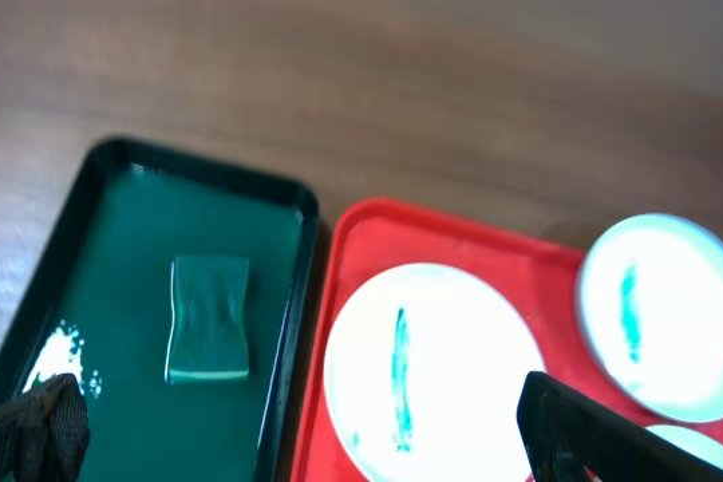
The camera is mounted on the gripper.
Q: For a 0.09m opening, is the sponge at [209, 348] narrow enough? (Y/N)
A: Y.
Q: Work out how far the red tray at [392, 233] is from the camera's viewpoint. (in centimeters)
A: Around 40.1cm.
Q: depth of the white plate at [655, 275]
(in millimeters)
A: Around 419mm.
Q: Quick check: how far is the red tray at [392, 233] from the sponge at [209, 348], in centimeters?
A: Around 19.5cm.
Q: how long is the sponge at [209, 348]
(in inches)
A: Around 3.5in.
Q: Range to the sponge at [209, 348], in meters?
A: Around 0.305m.
